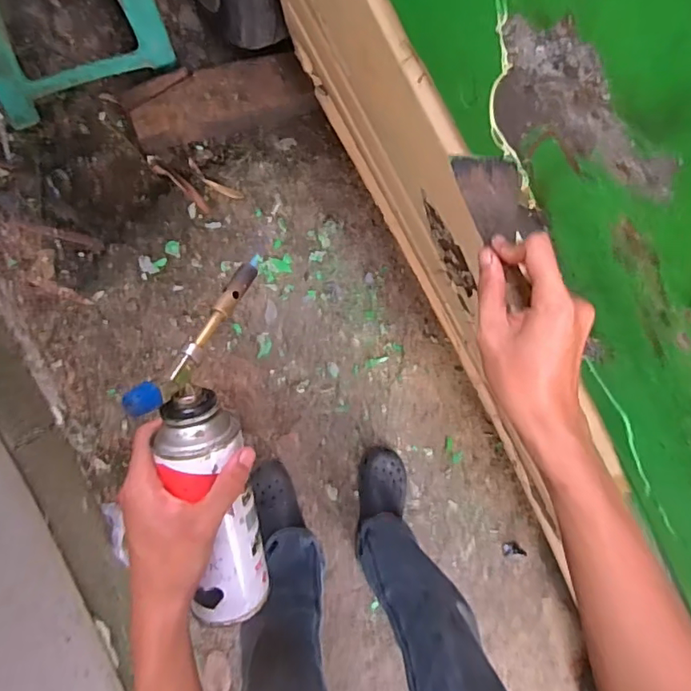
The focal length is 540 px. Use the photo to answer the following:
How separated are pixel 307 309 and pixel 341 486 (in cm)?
38.2

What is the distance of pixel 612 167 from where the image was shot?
35.8 centimetres

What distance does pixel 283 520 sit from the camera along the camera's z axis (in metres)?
1.100

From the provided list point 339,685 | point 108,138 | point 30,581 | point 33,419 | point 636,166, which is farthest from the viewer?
point 339,685

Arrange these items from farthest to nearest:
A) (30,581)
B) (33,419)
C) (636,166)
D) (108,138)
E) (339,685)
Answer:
(339,685) > (108,138) > (33,419) > (30,581) > (636,166)

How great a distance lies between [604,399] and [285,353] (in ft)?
2.347

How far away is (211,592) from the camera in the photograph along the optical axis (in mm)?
429

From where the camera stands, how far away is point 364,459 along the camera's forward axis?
1.151 m

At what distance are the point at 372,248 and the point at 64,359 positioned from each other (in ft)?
2.134

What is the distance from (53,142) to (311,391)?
702 millimetres

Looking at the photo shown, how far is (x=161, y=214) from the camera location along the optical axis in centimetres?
106.3

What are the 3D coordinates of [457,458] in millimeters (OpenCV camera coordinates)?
(251, 245, 1223)

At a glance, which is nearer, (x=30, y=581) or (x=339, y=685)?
(x=30, y=581)

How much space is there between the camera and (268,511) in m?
1.091

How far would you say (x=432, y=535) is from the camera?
47.08 inches

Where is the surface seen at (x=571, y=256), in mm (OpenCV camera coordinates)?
(192, -77, 454)

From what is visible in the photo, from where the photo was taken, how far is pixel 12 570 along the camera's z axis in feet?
2.330

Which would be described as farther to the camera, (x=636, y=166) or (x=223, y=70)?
(x=223, y=70)

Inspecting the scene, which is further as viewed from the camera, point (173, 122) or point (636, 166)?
point (173, 122)

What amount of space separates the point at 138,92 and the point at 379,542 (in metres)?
0.964

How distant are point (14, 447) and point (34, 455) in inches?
1.94

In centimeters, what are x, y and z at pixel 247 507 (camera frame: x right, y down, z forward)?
(-7.5, 12.3, 43.1)

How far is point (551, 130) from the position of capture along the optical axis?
15.20 inches
